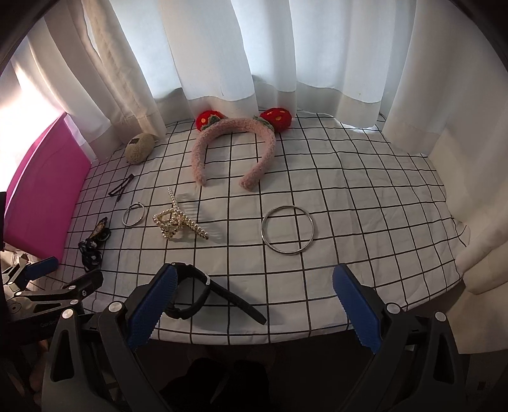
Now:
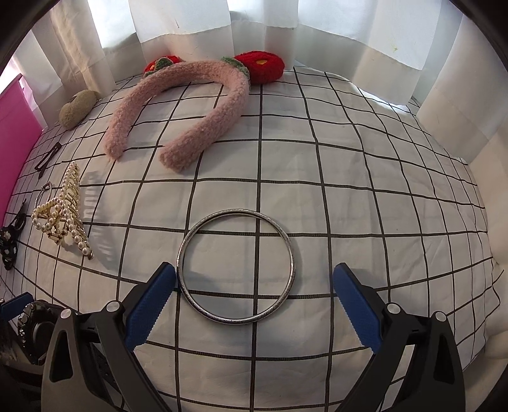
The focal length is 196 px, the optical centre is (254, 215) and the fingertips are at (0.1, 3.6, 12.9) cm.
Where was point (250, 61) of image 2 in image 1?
[272, 119]
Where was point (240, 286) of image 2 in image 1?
[292, 237]
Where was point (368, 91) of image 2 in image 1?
[346, 123]
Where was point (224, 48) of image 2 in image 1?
[253, 108]
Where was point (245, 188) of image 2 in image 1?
[286, 195]
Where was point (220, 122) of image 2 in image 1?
[267, 163]
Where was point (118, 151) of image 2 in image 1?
[204, 181]
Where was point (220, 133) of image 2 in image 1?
[267, 168]
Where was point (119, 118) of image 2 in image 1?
[199, 160]
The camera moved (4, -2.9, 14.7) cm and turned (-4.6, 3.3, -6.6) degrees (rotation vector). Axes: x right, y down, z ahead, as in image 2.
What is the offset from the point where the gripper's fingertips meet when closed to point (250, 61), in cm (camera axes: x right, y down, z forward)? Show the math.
Same point in image 1: (272, 119)
Lens distortion: too large to triangulate
Depth ~ 16.6 cm
Right of the camera ~ -0.4 cm
Down from the camera ~ -17.1 cm
From the fingertips = (right, down, depth) - fingertips = (-0.4, -17.1, 16.6) - (0.1, 3.6, 12.9) = (-0.5, -20.7, 3.7) cm
Between the fingers? no
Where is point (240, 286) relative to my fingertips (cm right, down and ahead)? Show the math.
Same point in image 1: (292, 237)
Lens distortion: small
With the camera's turn undone = (292, 237) rotated by (4.6, -3.3, 6.6) degrees = (278, 225)
Shift in y = 225 - 286 = -61 px
Pixels from centre = 225 - 215 = 10 px
Depth = (focal length * move down - pixels from centre * move ahead) / shift = (196 * (-2.9) - 10 * 14.7) / (-61) = (-568.4 - 147) / (-61) = -715.4 / (-61) = 11.7 cm
Right of the camera ~ -0.9 cm
Down from the camera ~ 4.4 cm
From the fingertips = (right, down, depth) - fingertips = (-0.9, 4.4, 11.7) - (0.1, 3.6, 12.9) = (-1.0, 0.8, -1.2) cm
Between the fingers? yes
